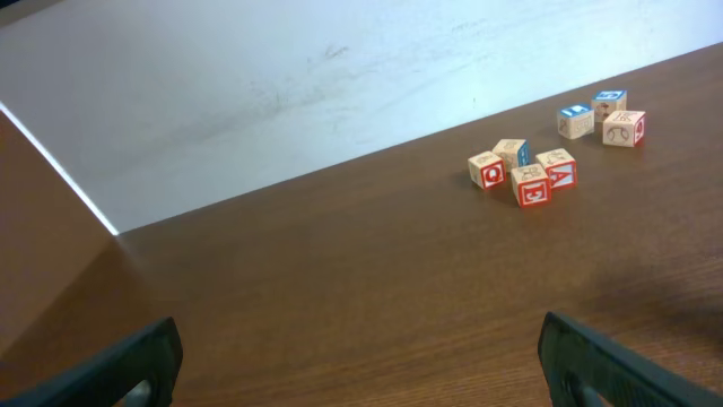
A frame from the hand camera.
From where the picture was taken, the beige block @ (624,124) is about 0.394 m away.
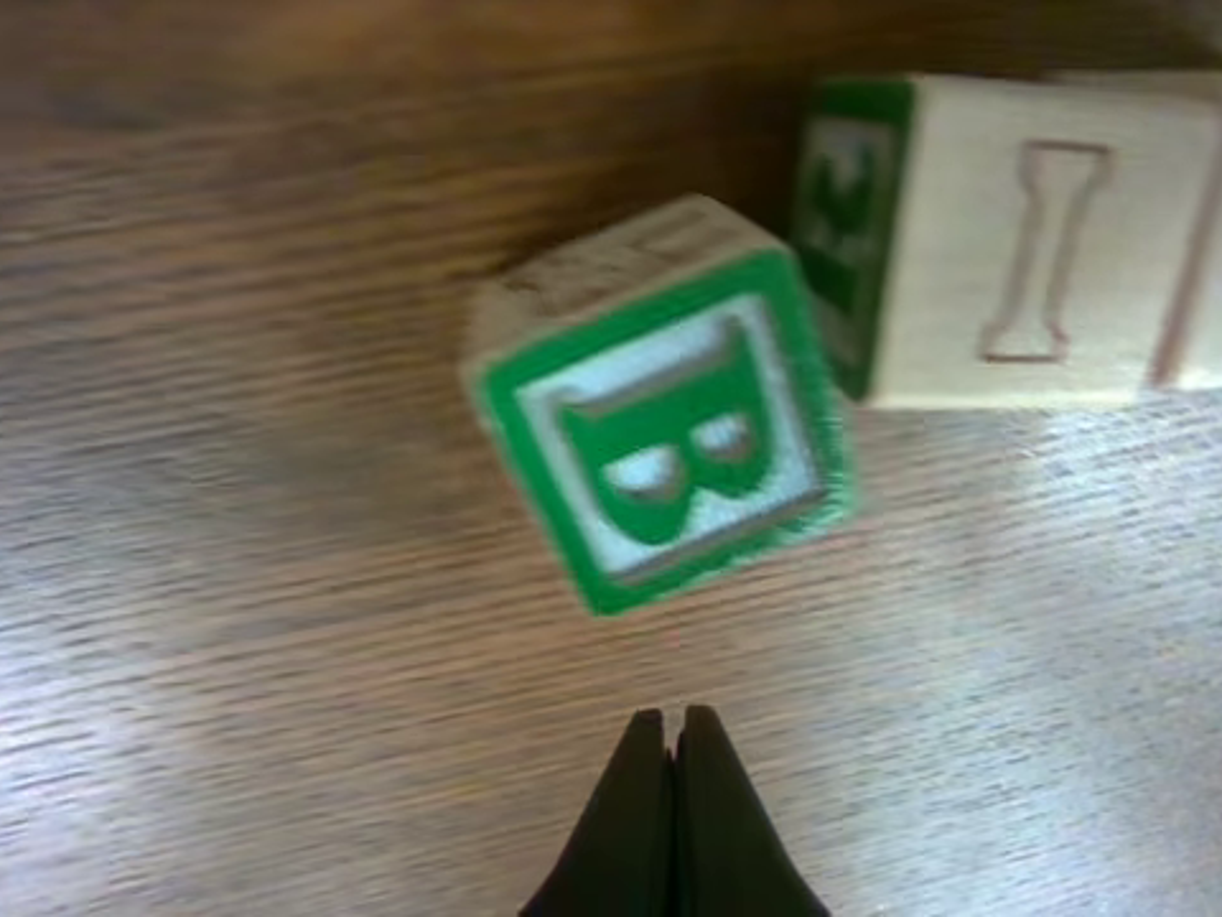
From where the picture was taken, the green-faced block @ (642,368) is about 0.074 m away.
